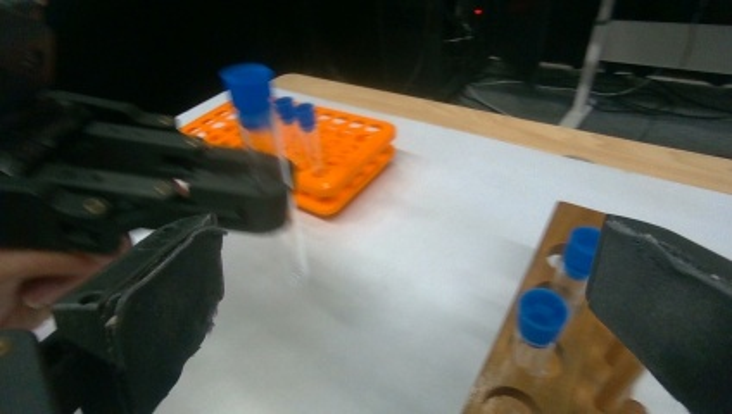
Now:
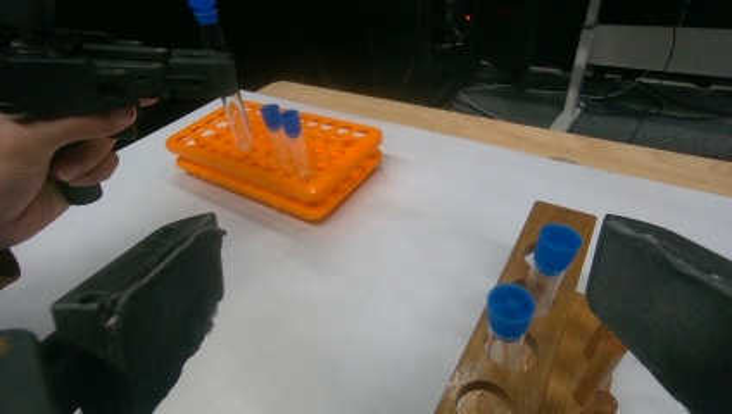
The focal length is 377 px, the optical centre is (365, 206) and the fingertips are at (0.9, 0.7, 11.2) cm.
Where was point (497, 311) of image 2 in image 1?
[528, 317]
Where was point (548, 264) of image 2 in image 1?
[578, 268]
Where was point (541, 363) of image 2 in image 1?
[568, 369]
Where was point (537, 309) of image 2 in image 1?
[568, 315]
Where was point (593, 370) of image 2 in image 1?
[616, 376]
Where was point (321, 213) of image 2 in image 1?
[334, 208]
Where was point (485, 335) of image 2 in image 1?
[510, 340]
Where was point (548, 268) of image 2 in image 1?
[577, 272]
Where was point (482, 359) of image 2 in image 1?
[507, 365]
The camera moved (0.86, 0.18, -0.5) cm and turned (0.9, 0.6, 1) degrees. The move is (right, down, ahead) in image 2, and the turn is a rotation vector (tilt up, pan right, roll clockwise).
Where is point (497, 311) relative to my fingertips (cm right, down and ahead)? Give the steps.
In image 1: (528, 317)
Lens distortion: small
Corrected for the turn = (528, 317) rotated by (-0.9, -0.6, -1) degrees = (526, 320)
Parallax in x = 526 - 497 = 29 px
Pixels from centre = 526 - 365 = 161 px
Depth = (focal length * move right - pixels from centre * move ahead) / parallax = (377 * 0.86 - 161 * (-0.5)) / 29 = (324.22 - (-80.5)) / 29 = 404.72 / 29 = 14.0 cm
Right of the camera = (x - centre x) * depth / focal length = (497 - 365) * 14.0 / 377 = 4.9 cm
Down from the camera = (y - centre y) * depth / focal length = (311 - 206) * 14.0 / 377 = 3.9 cm
Offset = (right, down, depth) - fingertips = (4.9, 3.9, 14.0) - (0.9, 0.7, 11.2) = (4.0, 3.2, 2.8) cm
Is that point where the fingertips would close? no
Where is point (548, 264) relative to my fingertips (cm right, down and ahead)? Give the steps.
In image 1: (578, 268)
Lens distortion: small
Corrected for the turn = (578, 268) rotated by (-0.9, -0.6, -1) degrees = (574, 270)
Parallax in x = 574 - 548 = 26 px
Pixels from centre = 574 - 365 = 209 px
Depth = (focal length * move right - pixels from centre * move ahead) / parallax = (377 * 0.86 - 209 * (-0.5)) / 26 = (324.22 - (-104.5)) / 26 = 428.72 / 26 = 16.5 cm
Right of the camera = (x - centre x) * depth / focal length = (548 - 365) * 16.5 / 377 = 8.0 cm
Down from the camera = (y - centre y) * depth / focal length = (264 - 206) * 16.5 / 377 = 2.5 cm
Offset = (right, down, depth) - fingertips = (8.0, 2.5, 16.5) - (0.9, 0.7, 11.2) = (7.1, 1.8, 5.3) cm
Is that point where the fingertips would close? no
